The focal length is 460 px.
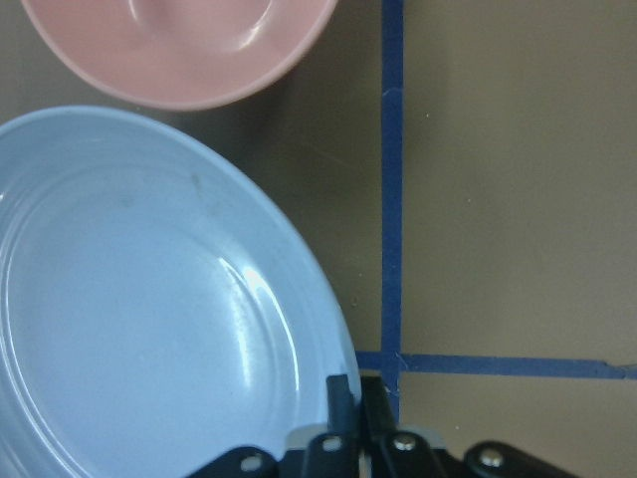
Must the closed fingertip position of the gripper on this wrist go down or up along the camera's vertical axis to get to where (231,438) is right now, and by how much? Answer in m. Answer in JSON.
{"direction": "down", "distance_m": 0.020}

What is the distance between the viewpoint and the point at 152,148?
0.501 feet

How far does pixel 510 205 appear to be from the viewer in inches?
8.79

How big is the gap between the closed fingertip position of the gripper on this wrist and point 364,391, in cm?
1.9

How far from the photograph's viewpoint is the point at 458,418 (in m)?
0.243

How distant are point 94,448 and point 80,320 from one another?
0.058 metres

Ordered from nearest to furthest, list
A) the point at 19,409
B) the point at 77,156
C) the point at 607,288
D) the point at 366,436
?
the point at 366,436 < the point at 77,156 < the point at 19,409 < the point at 607,288

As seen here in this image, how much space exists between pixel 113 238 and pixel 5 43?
15.0 cm

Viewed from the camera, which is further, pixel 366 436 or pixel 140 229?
pixel 140 229

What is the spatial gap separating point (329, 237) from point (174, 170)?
10.0 centimetres

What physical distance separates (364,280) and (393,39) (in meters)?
0.117

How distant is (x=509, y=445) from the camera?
109mm

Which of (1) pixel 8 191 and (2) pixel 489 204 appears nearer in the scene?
(1) pixel 8 191

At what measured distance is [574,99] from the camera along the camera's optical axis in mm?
212

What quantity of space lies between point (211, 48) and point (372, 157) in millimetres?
92

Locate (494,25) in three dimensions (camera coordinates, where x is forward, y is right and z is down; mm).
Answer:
(211, 80, -98)

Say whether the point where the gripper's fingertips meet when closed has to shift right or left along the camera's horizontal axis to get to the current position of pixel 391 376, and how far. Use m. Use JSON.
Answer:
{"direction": "right", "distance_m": 0.026}

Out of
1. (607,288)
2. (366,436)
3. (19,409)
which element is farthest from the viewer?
(607,288)

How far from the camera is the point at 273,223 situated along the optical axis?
0.499ft

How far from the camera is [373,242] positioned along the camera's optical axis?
234mm

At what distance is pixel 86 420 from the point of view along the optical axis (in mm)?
195

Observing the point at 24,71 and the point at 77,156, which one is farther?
the point at 24,71

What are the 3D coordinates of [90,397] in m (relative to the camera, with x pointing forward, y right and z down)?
(0.193, -0.096, 0.066)

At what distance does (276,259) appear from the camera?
15.8 cm

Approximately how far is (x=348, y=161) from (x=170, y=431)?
0.145 metres

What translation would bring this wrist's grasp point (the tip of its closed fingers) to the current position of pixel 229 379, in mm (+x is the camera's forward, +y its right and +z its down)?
(17, -47, -4)

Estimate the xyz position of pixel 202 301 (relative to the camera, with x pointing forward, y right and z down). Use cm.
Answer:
(17.3, -4.4, 2.3)
